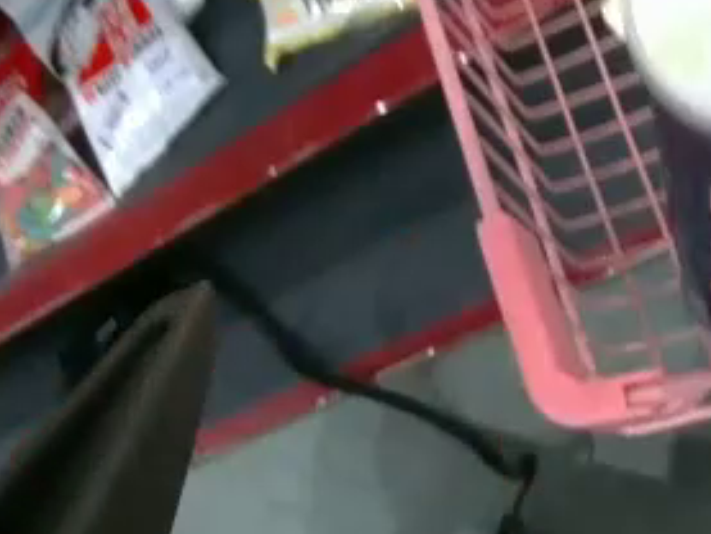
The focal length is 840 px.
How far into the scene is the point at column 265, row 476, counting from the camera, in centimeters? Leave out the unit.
120.2
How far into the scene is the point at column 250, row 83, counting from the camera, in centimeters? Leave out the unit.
66.3
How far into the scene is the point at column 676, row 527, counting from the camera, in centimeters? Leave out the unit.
87.6
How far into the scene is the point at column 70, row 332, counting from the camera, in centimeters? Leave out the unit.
128.2
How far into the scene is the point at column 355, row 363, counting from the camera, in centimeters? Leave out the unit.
105.7
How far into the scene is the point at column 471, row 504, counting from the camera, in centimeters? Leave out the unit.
102.5
